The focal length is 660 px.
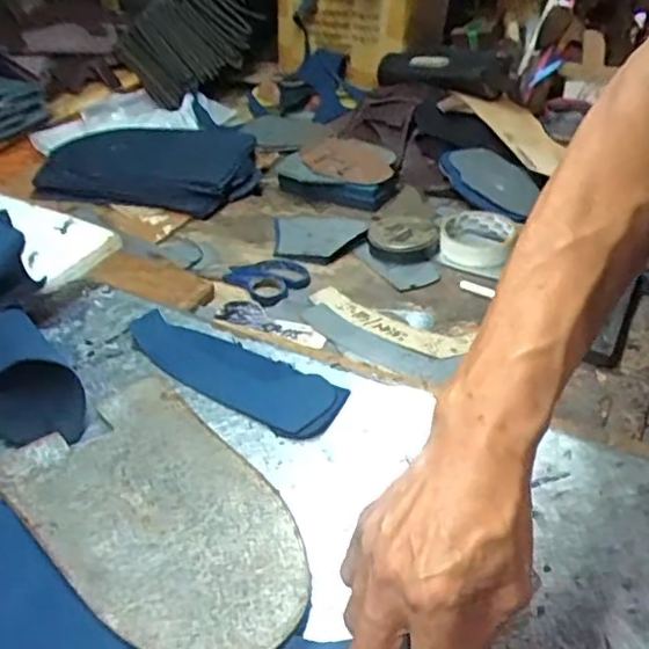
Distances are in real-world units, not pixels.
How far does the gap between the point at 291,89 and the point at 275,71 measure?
0.07m

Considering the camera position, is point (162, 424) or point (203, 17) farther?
point (203, 17)

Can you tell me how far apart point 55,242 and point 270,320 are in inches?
11.30

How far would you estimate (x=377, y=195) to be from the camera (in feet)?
2.85

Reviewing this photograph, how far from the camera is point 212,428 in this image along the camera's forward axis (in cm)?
52.9

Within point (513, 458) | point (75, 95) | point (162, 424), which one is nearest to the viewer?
point (513, 458)

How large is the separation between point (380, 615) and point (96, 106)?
0.96 meters

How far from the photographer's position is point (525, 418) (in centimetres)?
32.4

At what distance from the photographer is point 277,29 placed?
3.825 ft

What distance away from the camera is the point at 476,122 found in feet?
3.13

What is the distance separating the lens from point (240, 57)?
1134mm

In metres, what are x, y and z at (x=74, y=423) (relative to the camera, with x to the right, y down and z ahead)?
(-0.202, 0.080, 0.535)

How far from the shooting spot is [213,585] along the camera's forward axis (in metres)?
0.41

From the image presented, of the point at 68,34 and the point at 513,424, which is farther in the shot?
the point at 68,34

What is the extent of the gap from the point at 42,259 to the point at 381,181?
429 mm

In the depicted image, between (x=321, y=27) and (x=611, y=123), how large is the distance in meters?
0.88

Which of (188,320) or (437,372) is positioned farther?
(188,320)

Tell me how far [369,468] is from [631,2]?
3.995ft

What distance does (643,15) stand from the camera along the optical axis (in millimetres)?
1304

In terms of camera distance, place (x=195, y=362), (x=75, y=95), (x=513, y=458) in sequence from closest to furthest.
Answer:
(x=513, y=458) → (x=195, y=362) → (x=75, y=95)

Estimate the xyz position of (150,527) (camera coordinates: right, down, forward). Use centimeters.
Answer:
(-11.8, 13.8, 44.8)

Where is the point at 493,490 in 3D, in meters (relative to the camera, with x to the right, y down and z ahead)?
(0.080, 0.079, 0.314)

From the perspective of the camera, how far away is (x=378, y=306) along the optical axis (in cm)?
67.8
